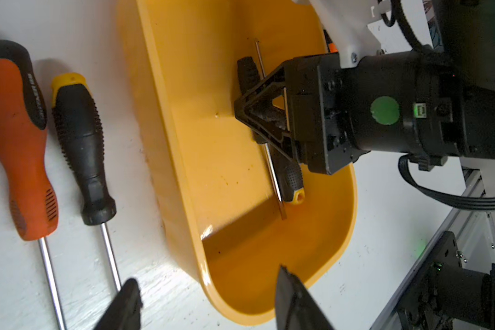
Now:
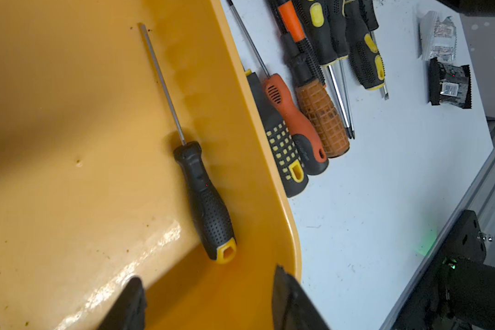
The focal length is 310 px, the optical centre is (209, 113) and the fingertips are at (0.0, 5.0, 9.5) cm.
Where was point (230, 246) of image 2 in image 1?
[301, 192]
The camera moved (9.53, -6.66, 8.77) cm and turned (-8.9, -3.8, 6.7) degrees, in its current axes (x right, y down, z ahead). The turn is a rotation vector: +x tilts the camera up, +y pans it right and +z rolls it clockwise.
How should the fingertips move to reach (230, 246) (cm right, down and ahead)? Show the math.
In image 1: (301, 192)
Lens distortion: small
With the camera's turn undone = (301, 192) rotated by (8.9, 3.8, -6.7) degrees = (327, 131)
Parallax in y = 131 - 246 = -115 px
Pixels from centre = 131 - 113 = 18 px
Depth = (focal length × move down - pixels from centre × move ahead) / parallax = (310 × (-6.66) - 18 × 8.77) / (-115) = (-2064.6 - 157.86) / (-115) = -2222.46 / (-115) = 19.3 cm
Right of the camera ≈ 1.3 cm
Down from the camera ≈ 7.8 cm
Offset = (right, down, depth) - fingertips = (1.3, 7.8, 19.3) - (0.0, 5.0, 9.5) = (1.3, 2.8, 9.8) cm
Between the fingers? no
